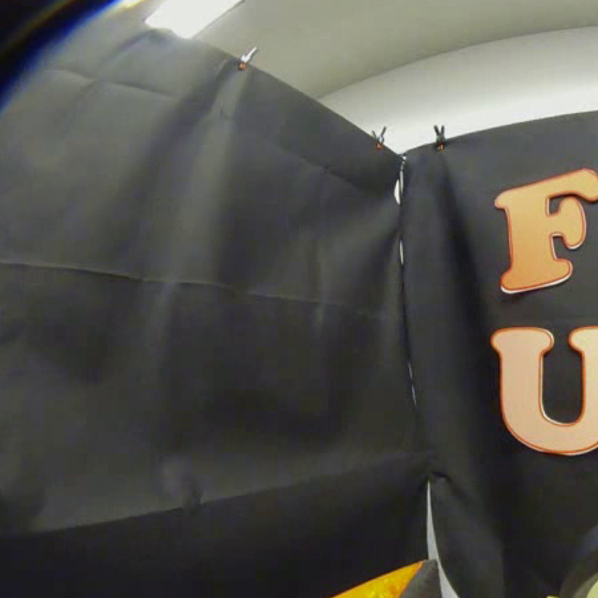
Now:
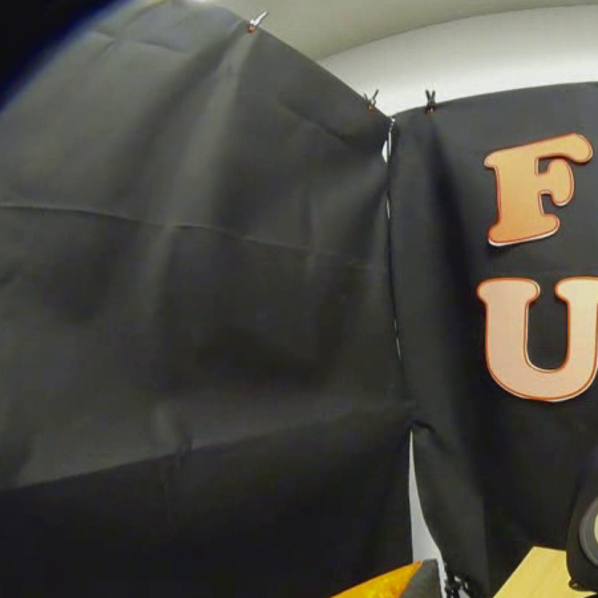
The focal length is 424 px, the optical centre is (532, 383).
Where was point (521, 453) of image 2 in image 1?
[538, 505]
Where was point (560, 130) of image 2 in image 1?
[570, 166]
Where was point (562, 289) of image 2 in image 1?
[577, 339]
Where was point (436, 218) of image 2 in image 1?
[449, 263]
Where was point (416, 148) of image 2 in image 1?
[428, 188]
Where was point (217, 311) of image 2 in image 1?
[222, 368]
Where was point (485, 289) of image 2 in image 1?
[499, 339]
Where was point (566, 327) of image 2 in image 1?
[582, 379]
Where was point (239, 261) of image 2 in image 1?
[244, 316]
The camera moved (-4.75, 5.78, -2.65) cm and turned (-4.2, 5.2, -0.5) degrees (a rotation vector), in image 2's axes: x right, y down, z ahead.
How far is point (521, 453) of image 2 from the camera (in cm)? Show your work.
In image 1: (538, 505)
Lens distortion: too large to triangulate
Depth ~ 93.8 cm
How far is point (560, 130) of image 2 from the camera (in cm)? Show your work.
In image 1: (570, 166)
Lens distortion: too large to triangulate
Depth ~ 81.2 cm
